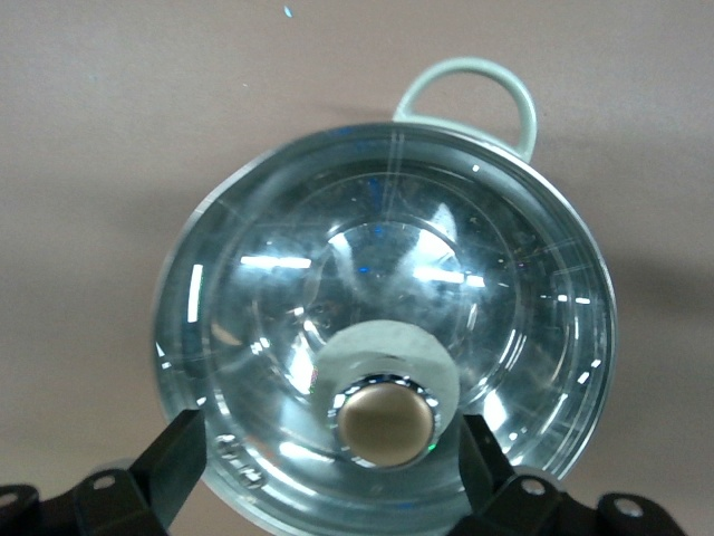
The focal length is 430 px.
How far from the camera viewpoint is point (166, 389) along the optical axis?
23.2 cm

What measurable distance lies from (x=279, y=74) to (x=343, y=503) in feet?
0.965

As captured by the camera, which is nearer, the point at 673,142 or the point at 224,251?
the point at 224,251

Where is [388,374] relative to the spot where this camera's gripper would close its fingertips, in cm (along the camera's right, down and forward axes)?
(2.1, -2.3, 0.3)

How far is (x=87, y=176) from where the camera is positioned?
0.349 meters

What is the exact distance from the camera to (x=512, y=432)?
24.5 centimetres

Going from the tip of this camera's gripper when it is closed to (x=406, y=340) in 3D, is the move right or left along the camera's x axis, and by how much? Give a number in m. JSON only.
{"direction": "right", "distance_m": 0.030}

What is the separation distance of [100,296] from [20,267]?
7.3 centimetres

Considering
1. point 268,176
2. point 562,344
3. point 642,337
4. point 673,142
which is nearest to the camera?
point 268,176

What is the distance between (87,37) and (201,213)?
232mm

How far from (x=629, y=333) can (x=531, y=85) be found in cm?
21.6

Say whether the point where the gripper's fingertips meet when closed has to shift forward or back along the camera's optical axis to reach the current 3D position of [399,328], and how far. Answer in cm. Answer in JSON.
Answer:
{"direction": "forward", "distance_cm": 2.1}

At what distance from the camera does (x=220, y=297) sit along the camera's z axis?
24.1 cm

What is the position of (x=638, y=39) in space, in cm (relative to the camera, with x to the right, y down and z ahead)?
(19.9, -16.6, 30.6)

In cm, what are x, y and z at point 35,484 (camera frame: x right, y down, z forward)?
(-32.1, 20.8, 42.3)

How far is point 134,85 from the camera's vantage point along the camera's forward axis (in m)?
0.331

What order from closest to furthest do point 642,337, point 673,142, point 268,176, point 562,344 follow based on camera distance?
1. point 268,176
2. point 562,344
3. point 673,142
4. point 642,337

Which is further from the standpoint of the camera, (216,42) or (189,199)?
(189,199)

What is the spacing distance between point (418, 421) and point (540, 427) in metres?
0.108

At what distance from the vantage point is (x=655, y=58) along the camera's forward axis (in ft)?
1.012

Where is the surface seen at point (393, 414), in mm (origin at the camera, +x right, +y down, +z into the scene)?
(12, 54, 163)

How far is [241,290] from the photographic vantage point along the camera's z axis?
0.824ft

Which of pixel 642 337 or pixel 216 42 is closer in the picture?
pixel 216 42

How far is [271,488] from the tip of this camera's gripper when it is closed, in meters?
0.100

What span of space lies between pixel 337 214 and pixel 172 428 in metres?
0.169

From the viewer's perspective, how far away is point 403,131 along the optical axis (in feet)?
0.650

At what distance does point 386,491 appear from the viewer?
0.236 meters
